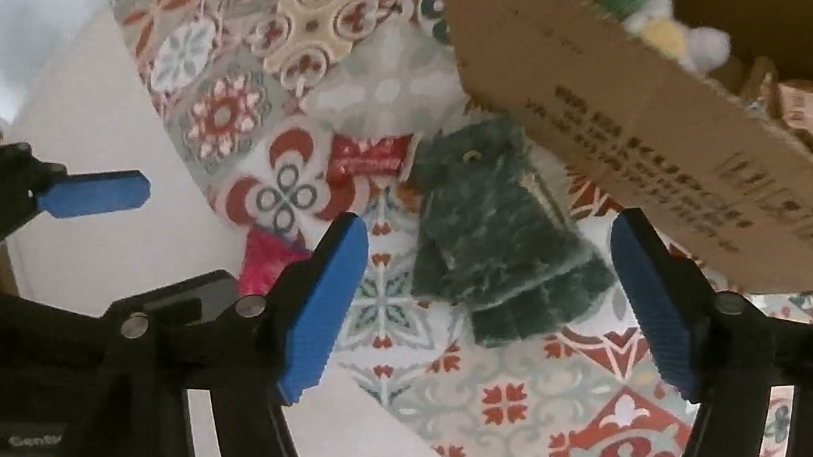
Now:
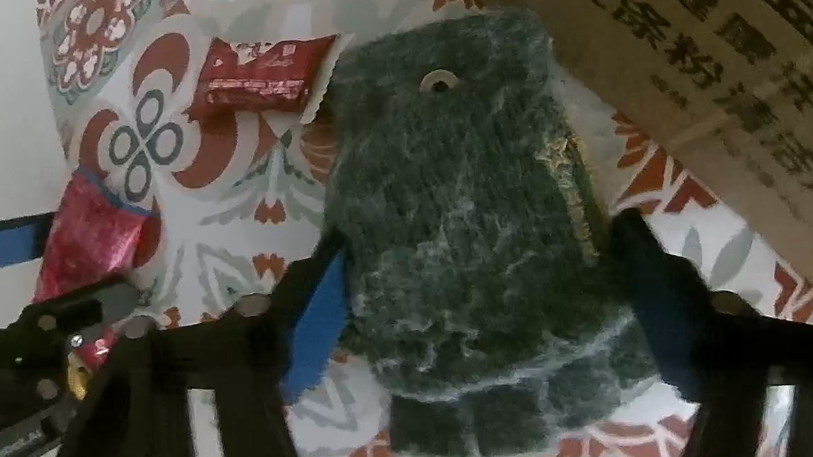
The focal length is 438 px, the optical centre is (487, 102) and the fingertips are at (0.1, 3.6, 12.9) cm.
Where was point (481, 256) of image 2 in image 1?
[502, 231]
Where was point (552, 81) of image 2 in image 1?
[525, 148]
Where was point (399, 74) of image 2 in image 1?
[453, 156]
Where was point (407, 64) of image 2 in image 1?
[456, 150]
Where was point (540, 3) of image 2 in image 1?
[516, 112]
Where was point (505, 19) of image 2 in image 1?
[500, 119]
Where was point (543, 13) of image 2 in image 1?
[517, 116]
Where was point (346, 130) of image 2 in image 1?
[428, 184]
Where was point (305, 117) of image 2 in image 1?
[401, 178]
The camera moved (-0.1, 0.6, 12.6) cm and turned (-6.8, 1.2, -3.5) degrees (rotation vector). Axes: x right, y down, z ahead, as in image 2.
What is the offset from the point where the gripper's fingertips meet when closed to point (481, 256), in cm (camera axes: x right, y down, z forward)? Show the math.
Match in image 1: (502, 231)
Lens distortion: small
With the camera's turn undone = (502, 231) rotated by (6.8, -1.2, 3.5) degrees = (486, 177)
Shift in y = 177 - 256 = -79 px
Pixels from centre = 177 - 102 = 75 px
Depth = (focal length × move down - pixels from centre × move ahead) / shift = (438 × 0.6 - 75 × 12.6) / (-79) = (262.8 - 945) / (-79) = -682.2 / (-79) = 8.6 cm
Right of the camera ≈ -0.1 cm
Down from the camera ≈ 3.2 cm
From the fingertips = (right, down, depth) - fingertips = (-0.1, 3.2, 8.6) - (0.1, 3.6, 12.9) = (-0.2, -0.4, -4.3) cm
Between the fingers? maybe
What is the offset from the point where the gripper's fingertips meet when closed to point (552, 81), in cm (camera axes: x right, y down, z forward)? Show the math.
Match in image 1: (525, 148)
Lens distortion: small
With the camera's turn undone = (525, 148) rotated by (6.8, -1.2, 3.5) degrees = (514, 98)
Shift in x = 514 - 552 = -38 px
Pixels from centre = 514 - 487 = 27 px
Depth = (focal length × move right - pixels from centre × move ahead) / shift = (438 × (-0.1) - 27 × 12.6) / (-38) = (-43.8 - 340.2) / (-38) = -384 / (-38) = 10.1 cm
Right of the camera = (x - centre x) × depth / focal length = (552 - 487) × 10.1 / 438 = 1.5 cm
Down from the camera = (y - centre y) × depth / focal length = (81 - 102) × 10.1 / 438 = -0.5 cm
From the fingertips = (right, down, depth) - fingertips = (1.5, -0.5, 10.1) - (0.1, 3.6, 12.9) = (1.4, -4.1, -2.8) cm
Between the fingers? no
